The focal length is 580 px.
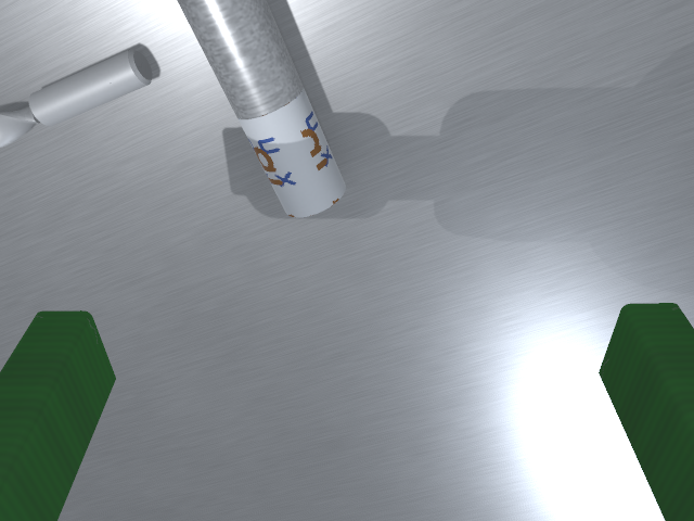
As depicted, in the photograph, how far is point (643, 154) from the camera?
0.16 metres

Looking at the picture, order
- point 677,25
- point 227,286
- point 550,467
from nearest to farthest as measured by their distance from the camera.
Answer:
point 677,25
point 227,286
point 550,467

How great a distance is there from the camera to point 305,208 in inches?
6.06

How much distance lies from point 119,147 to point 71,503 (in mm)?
193

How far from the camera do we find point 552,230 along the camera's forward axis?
6.96 inches

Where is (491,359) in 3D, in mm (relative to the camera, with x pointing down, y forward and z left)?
(36, 210, -52)

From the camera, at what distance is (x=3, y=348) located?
0.704ft

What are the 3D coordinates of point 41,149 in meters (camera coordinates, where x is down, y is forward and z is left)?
(-0.032, 0.166, 0.087)

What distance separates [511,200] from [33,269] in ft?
0.51

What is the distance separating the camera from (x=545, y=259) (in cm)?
18.3

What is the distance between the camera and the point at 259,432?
238mm

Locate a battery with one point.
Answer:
(268, 100)

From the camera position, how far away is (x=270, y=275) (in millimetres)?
190

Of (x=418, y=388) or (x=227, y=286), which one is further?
(x=418, y=388)

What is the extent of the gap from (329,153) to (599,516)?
21.9 cm

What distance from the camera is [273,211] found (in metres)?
0.18

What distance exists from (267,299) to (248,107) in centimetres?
7.6

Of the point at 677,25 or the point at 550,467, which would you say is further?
the point at 550,467
